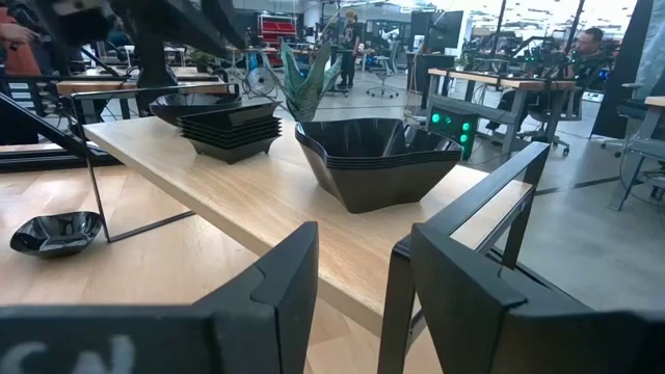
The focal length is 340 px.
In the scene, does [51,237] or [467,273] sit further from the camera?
[51,237]

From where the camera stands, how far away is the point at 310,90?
65.9cm

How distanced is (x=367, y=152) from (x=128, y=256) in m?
0.294

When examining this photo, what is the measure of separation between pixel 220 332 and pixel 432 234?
7.0cm

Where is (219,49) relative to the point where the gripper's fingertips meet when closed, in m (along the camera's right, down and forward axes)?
(-0.095, -0.124, 0.145)

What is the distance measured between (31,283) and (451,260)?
0.409 metres

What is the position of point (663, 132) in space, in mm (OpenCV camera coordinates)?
(2226, -376, 2235)

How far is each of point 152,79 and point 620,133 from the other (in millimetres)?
4336

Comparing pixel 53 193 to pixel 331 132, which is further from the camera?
pixel 53 193

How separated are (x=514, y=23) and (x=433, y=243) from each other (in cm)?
384.6

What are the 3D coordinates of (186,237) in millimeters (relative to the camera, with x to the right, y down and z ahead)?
(-176, 60, 410)

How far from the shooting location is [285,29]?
399.2 centimetres

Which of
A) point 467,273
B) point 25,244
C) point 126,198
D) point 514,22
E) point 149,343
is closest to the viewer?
point 149,343

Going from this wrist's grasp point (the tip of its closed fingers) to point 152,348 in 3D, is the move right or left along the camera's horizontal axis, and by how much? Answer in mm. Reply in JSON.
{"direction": "left", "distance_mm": 29}

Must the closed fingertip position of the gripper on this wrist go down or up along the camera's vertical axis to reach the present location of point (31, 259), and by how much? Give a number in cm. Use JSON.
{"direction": "down", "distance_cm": 5.7}

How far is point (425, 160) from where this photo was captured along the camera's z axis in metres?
0.192

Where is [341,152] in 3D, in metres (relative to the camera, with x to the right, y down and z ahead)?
(0.008, -0.027, 0.254)

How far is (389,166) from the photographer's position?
0.188 meters

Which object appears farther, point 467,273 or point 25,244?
point 25,244

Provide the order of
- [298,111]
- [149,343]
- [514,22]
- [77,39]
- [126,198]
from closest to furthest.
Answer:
1. [149,343]
2. [77,39]
3. [126,198]
4. [298,111]
5. [514,22]

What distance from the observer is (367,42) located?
439.8 centimetres

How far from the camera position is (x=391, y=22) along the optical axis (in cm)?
427.7

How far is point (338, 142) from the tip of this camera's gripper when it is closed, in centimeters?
15.6

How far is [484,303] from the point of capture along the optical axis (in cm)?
6.3

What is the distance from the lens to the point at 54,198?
1.661 feet

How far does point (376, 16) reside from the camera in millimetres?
4257

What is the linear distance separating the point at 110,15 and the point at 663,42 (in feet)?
13.004
